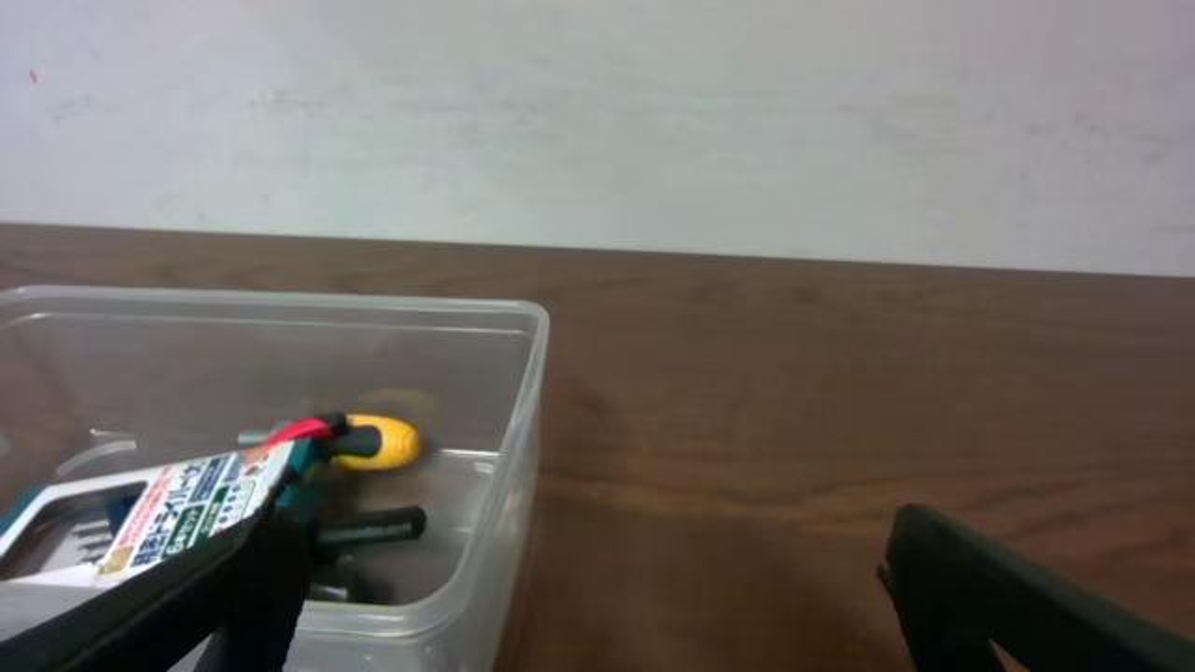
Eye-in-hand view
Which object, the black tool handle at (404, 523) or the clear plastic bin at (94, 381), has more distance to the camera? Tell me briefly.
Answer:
Probably the clear plastic bin.
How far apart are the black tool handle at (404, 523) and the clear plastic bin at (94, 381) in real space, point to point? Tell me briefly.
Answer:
Around 23.2cm.
